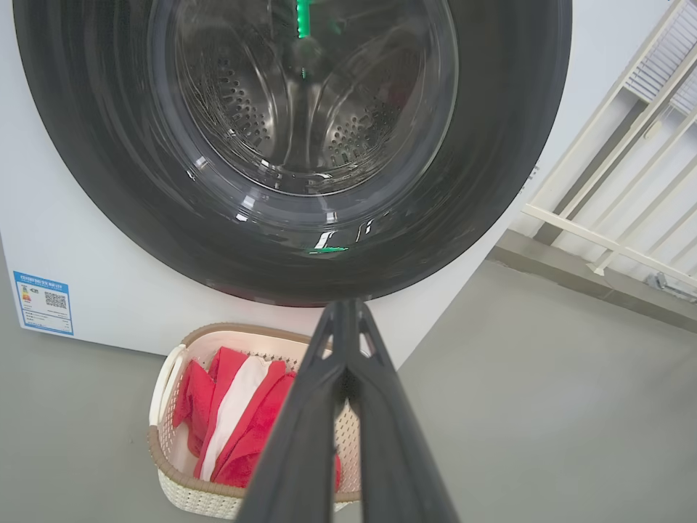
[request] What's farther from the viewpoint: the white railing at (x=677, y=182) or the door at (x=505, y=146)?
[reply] white railing
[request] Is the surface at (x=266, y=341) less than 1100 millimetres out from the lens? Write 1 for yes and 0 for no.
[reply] 1
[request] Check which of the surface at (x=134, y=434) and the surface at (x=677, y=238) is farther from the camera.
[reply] surface at (x=677, y=238)
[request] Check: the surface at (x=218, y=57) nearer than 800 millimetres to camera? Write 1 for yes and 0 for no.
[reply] 1
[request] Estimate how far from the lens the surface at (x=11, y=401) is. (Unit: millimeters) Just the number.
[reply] 440
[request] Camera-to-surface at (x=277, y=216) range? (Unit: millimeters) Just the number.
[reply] 442
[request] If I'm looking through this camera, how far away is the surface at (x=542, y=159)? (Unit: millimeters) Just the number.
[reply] 403
